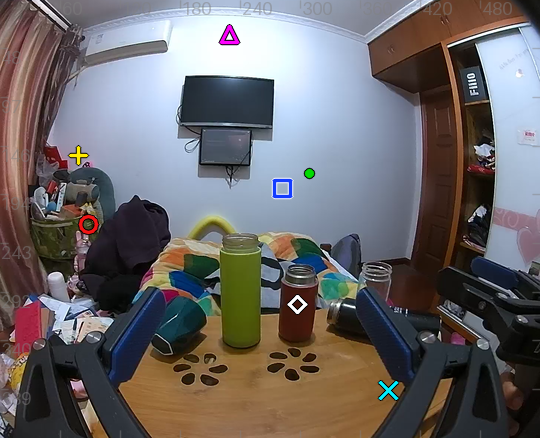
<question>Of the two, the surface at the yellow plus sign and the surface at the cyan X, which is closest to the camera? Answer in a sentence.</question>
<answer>For the surface at the yellow plus sign versus the surface at the cyan X, closer to the camera is the surface at the cyan X.</answer>
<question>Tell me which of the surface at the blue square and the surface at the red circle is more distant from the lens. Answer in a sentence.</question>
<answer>From the camera's viewpoint, the farther of the surface at the blue square and the surface at the red circle is the surface at the blue square.</answer>
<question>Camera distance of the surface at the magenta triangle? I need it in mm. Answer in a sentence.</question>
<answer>The range from the camera to the surface at the magenta triangle is 1565 mm.</answer>
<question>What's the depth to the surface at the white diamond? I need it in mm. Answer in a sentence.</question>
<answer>The camera is separated from the surface at the white diamond by 341 mm.</answer>
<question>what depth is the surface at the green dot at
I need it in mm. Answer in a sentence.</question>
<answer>The camera depth at the surface at the green dot is 1964 mm.</answer>
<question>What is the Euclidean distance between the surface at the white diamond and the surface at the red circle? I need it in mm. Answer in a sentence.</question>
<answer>The direct distance between the surface at the white diamond and the surface at the red circle works out to 1695 mm.</answer>
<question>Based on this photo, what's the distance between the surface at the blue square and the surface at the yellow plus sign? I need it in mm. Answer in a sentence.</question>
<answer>As the crow flies, the surface at the blue square to the surface at the yellow plus sign is 1901 mm.</answer>
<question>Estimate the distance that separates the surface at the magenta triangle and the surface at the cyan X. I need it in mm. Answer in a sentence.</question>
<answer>The Euclidean distance from the surface at the magenta triangle to the surface at the cyan X measures 2411 mm.</answer>
